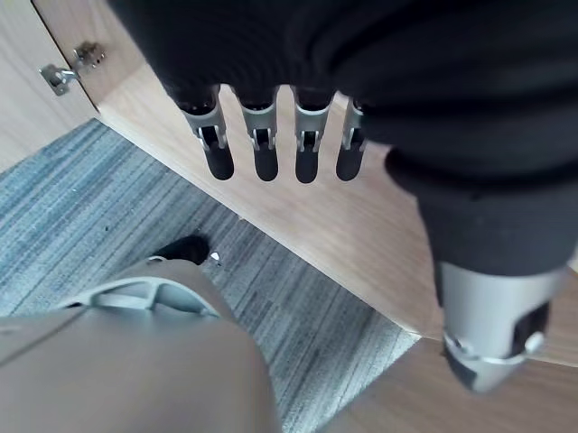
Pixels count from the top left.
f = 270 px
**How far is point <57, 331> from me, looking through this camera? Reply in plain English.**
Roughly 4.6 in.

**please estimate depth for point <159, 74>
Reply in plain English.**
Point <159, 74> sits about 3.1 in away.

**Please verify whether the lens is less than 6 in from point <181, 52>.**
yep

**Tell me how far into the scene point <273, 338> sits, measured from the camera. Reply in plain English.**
22.8 in.

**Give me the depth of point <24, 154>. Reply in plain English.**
Close to 18.8 in.

